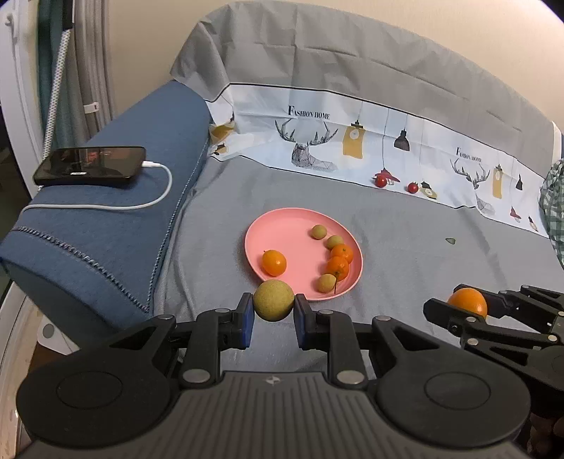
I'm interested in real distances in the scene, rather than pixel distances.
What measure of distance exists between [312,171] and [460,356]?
624 mm

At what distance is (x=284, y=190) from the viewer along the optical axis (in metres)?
0.574

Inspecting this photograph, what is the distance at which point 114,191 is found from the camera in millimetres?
272

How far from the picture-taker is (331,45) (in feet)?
1.894

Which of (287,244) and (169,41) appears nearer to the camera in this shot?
(287,244)

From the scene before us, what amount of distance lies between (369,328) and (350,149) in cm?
71.6

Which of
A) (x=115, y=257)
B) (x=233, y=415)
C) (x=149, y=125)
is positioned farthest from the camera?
(x=149, y=125)

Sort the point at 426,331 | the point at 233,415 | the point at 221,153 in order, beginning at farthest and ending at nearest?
the point at 221,153
the point at 426,331
the point at 233,415

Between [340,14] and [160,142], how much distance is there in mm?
629

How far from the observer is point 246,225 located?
1.562 feet

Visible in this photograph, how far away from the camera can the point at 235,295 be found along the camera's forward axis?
14.61 inches

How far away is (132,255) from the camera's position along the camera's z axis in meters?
0.269

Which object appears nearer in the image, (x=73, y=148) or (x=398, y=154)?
(x=73, y=148)

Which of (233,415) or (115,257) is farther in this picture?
(115,257)

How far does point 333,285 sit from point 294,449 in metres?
0.357

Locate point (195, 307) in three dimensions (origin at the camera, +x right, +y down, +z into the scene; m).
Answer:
(-0.109, 0.098, 0.339)

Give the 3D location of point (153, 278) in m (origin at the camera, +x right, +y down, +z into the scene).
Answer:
(-0.165, 0.056, 0.326)

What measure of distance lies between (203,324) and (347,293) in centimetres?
34.7

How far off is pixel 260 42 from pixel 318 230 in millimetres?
543

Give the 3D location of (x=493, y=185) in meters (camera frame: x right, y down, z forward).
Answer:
(0.809, -0.189, 0.709)

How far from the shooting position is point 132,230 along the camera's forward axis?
0.274 m

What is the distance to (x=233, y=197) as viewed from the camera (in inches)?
20.54

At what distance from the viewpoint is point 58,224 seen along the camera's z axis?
0.209 m
